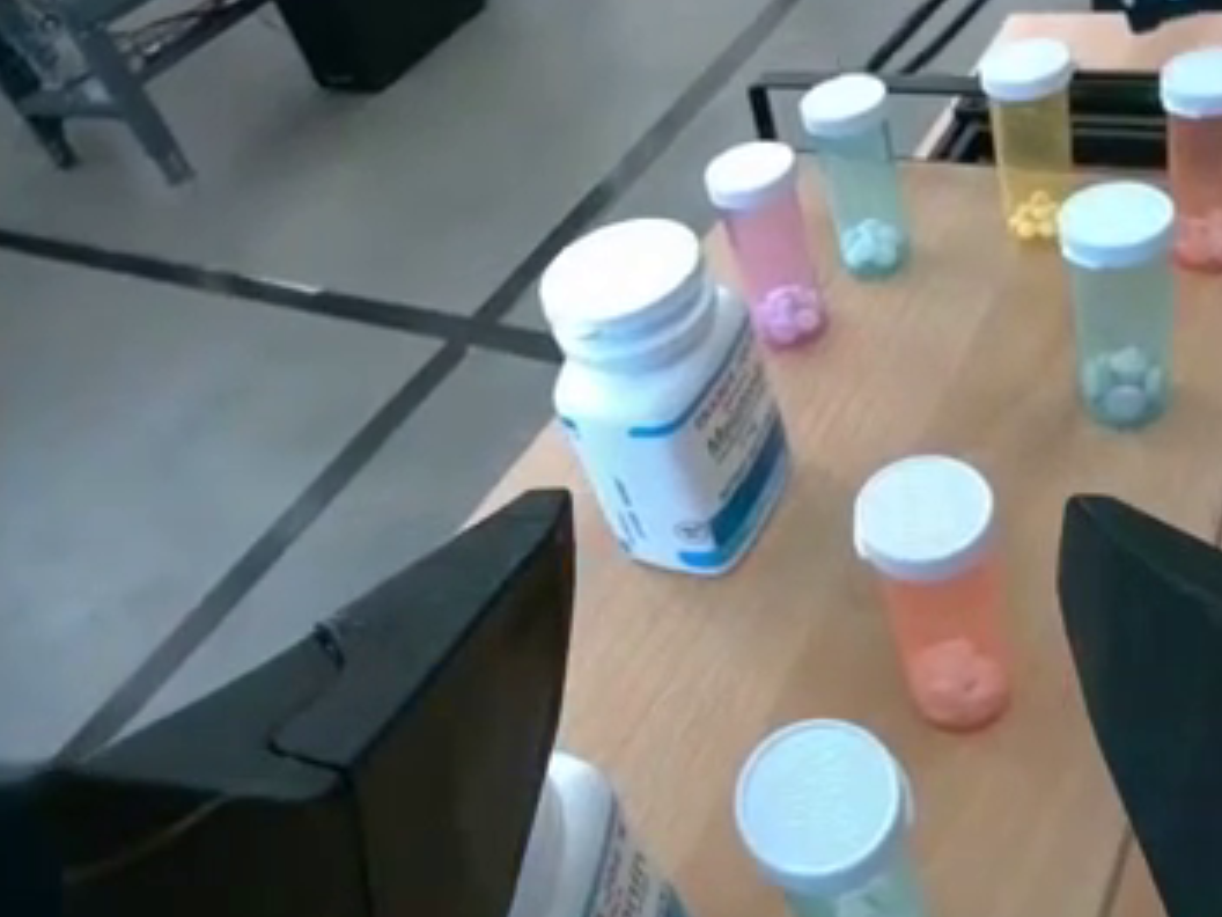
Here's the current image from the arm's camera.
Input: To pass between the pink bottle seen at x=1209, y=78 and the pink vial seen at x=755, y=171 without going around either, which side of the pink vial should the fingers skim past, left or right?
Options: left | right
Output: right
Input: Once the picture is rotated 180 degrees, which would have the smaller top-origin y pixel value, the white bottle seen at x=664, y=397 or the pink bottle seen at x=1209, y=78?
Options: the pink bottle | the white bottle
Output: the white bottle
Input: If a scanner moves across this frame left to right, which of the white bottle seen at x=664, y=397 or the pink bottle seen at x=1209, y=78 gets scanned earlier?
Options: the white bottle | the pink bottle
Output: the white bottle
